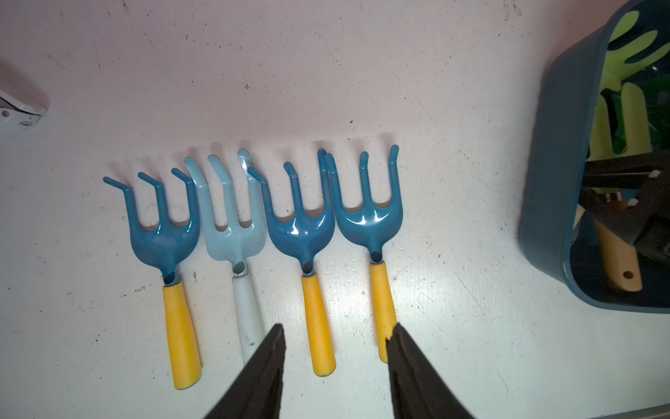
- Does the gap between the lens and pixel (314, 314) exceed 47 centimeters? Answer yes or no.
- No
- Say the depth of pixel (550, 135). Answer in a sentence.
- That's 23.1 centimeters.
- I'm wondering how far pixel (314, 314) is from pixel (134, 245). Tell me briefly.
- 19.4 centimeters
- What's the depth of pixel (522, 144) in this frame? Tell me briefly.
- 25.3 centimeters.
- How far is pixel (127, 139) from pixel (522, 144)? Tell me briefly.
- Best guess: 41.2 centimeters.
